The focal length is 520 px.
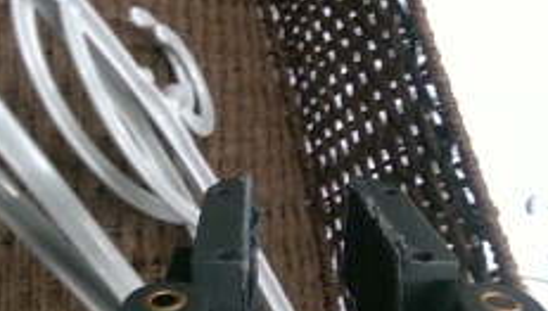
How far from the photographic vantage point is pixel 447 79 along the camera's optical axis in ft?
0.786

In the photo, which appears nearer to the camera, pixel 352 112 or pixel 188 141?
pixel 188 141

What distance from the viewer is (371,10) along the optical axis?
27.9 cm

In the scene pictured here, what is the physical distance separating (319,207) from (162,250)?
0.102 metres

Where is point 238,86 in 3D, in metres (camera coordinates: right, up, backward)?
(-0.023, 0.043, -0.328)

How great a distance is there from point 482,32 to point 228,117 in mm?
342

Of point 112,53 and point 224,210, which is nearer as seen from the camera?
point 224,210

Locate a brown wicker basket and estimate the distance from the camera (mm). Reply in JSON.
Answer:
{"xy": [347, 81], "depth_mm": 294}

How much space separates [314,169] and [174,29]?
0.122 metres

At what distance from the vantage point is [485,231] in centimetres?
21.6

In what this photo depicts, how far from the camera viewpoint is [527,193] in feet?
1.519

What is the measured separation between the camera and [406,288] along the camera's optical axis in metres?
0.075

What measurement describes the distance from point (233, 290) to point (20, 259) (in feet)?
0.599

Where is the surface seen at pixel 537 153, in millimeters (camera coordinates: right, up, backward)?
(251, 2, -500)

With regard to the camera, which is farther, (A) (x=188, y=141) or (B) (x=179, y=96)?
(B) (x=179, y=96)

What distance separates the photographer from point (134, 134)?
228 millimetres

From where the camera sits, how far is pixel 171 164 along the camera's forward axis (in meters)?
0.234

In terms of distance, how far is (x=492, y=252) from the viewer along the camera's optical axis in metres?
0.213
